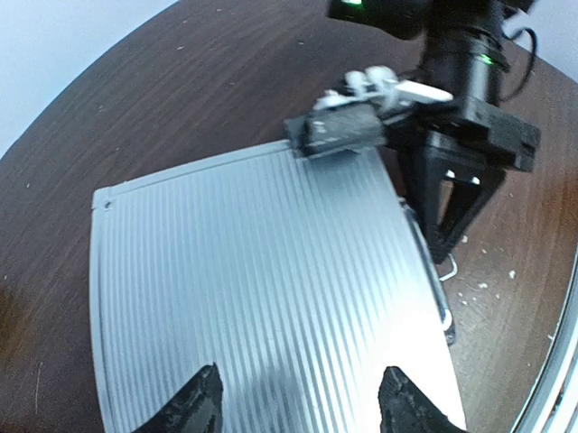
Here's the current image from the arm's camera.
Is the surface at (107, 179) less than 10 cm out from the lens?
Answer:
no
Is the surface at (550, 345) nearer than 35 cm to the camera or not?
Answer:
yes
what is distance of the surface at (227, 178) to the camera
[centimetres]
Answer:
18.5 cm
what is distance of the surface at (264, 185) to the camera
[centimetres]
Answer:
18.2 cm
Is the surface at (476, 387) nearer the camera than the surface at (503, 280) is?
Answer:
yes
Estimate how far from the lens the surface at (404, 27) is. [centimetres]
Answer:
15.7 cm
